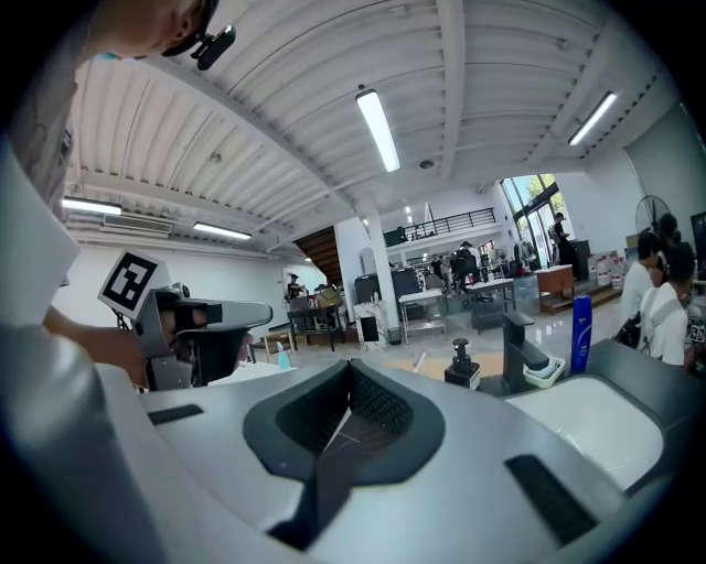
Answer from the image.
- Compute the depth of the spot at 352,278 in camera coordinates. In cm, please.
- ~391.1 cm.
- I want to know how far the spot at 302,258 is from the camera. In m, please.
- ~5.265 m.
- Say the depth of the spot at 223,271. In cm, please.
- ~374.0 cm.
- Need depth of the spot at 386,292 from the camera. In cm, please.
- ~309.3 cm.
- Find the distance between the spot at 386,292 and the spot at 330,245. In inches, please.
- ~89.8 in.
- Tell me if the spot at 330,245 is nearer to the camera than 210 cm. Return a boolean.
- False
